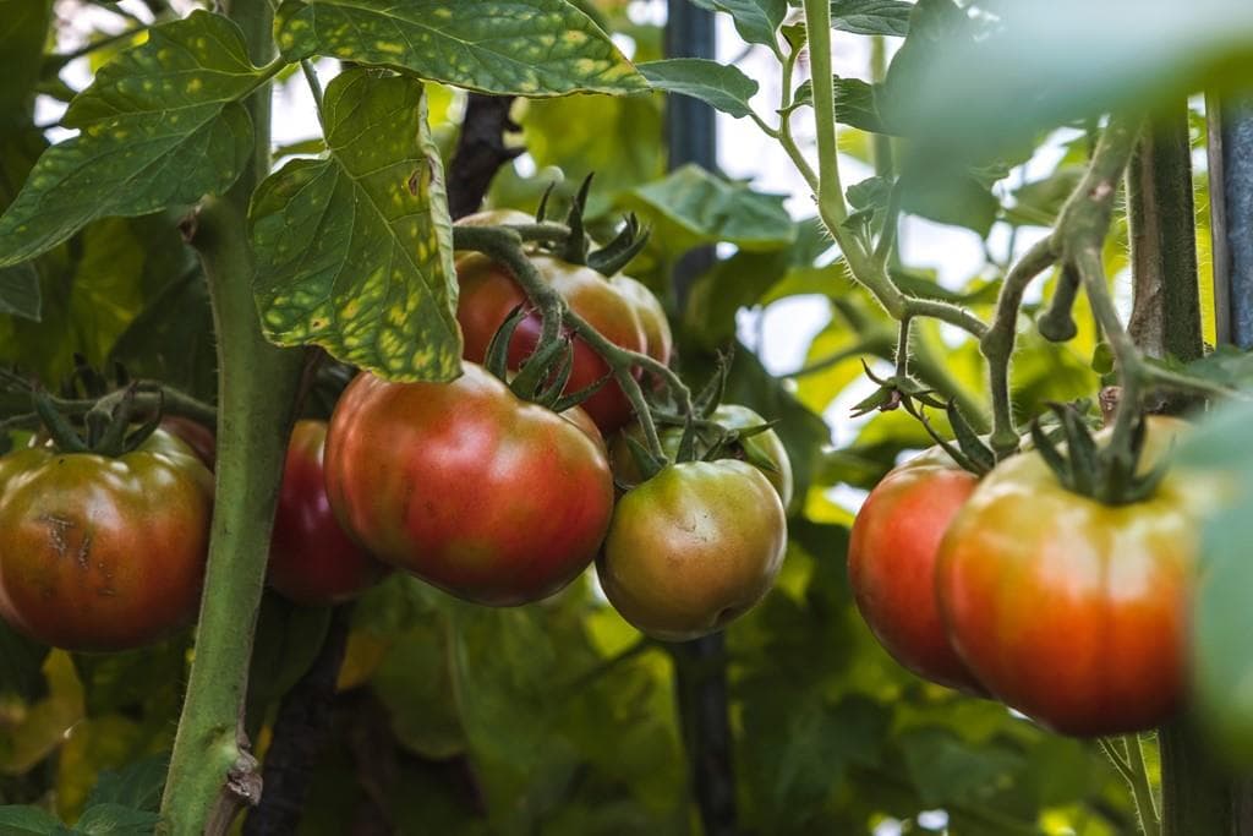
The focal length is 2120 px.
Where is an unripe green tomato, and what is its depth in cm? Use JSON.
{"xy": [691, 550], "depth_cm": 69.7}
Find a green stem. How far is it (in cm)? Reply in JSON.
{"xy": [1005, 344], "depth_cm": 60.8}
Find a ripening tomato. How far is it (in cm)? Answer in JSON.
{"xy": [1074, 593], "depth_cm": 53.2}
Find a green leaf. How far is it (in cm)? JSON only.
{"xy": [362, 238], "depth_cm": 67.1}
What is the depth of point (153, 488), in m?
0.737
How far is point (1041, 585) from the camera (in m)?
0.535
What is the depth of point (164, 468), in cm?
74.8
